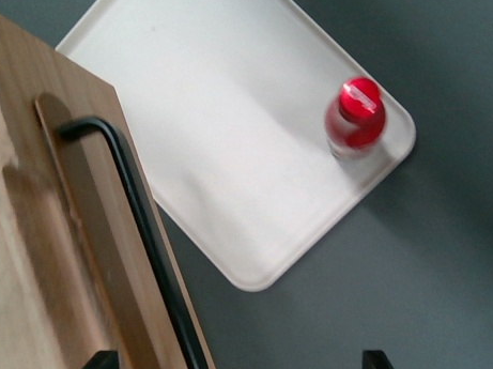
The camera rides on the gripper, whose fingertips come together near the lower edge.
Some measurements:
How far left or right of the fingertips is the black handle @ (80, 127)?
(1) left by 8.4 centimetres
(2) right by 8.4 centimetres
(1)

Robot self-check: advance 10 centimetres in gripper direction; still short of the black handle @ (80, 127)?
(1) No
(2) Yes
(1)

